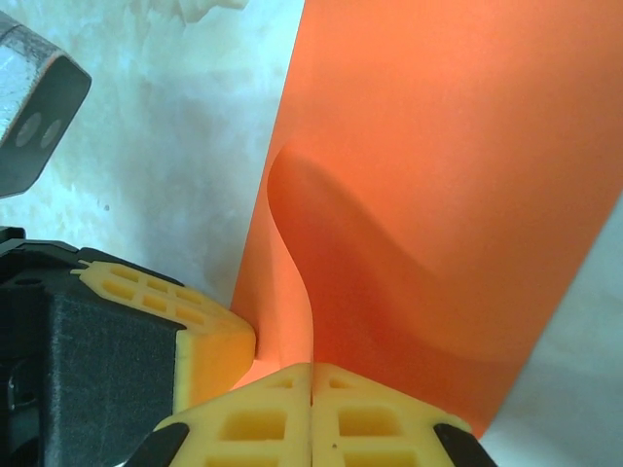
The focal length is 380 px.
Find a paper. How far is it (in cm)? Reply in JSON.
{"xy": [448, 195], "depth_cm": 9.7}
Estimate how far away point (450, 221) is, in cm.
9.7
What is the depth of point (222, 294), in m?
0.156
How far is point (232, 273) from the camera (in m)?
0.151
